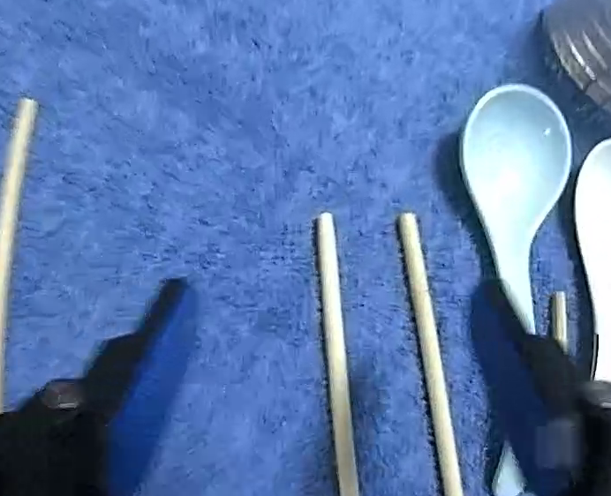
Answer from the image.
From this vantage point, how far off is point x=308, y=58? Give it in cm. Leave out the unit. 19.3
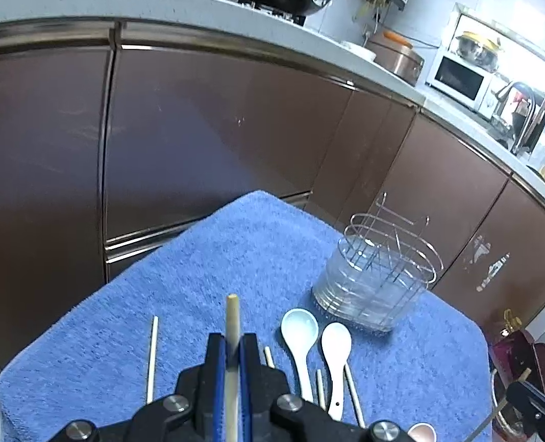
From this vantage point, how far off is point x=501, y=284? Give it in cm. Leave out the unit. 100.6
